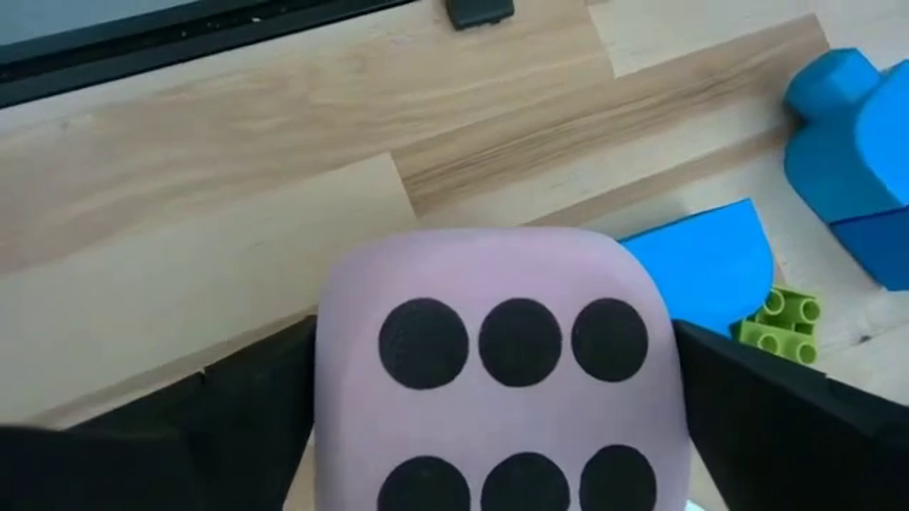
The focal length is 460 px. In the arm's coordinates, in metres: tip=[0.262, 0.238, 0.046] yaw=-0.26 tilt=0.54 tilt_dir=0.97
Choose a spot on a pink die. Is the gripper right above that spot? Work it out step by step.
Pink die: at (500, 406)
Where the gripper would land: (499, 335)
Error right in the picture ≈ -0.007 m
Error up in the picture ≈ -0.012 m
Picture right, in the arm's axes = (cos(yaw), sin(yaw)) = (cos(-0.26), sin(-0.26)) = (0.966, -0.257)
Picture up, in the arm's axes = (-sin(yaw), cos(yaw)) = (0.257, 0.966)
Move = error right * picture right + error up * picture up = -0.007 * (0.966, -0.257) + (-0.012) * (0.257, 0.966) = (-0.010, -0.010) m
Target = tip + move = (0.262, 0.238) + (-0.010, -0.010) = (0.252, 0.228) m
Length of the move = sqrt((-0.010)^2 + (-0.010)^2) = 0.014 m
Lined up (within 0.02 m)? 0.014 < 0.02, so yes
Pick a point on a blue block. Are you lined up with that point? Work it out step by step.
Blue block: at (847, 151)
Where the gripper would land: (499, 335)
Error right in the picture ≈ 0.148 m
Error up in the picture ≈ 0.067 m
Picture right, in the arm's axes = (cos(yaw), sin(yaw)) = (cos(-0.26), sin(-0.26)) = (0.966, -0.257)
Picture up, in the arm's axes = (-sin(yaw), cos(yaw)) = (0.257, 0.966)
Move = error right * picture right + error up * picture up = 0.148 * (0.966, -0.257) + 0.067 * (0.257, 0.966) = (0.160, 0.027) m
Target = tip + move = (0.262, 0.238) + (0.160, 0.027) = (0.422, 0.265) m
Length of the move = sqrt(0.160^2 + 0.027^2) = 0.162 m
Lined up (within 0.02 m)? 0.162 >= 0.02, so no
